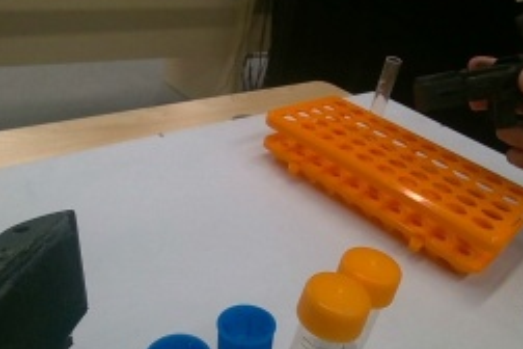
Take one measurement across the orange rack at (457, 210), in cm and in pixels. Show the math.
True span ~ 23.7 cm
Opposite edges: (268, 118), (511, 240)
Span in pixels = sqrt((511 - 268)**2 + (240 - 118)**2) = 272 px
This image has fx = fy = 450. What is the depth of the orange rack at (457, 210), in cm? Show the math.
Distance = focal length * true span / span in pixels = 450 * 23.7 / 272 = 39.2 cm
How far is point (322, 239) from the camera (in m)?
0.376
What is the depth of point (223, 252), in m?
0.341
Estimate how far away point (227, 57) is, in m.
1.956
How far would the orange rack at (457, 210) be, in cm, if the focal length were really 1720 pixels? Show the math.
Distance = focal length * true span / span in pixels = 1720 * 23.7 / 272 = 149.9 cm
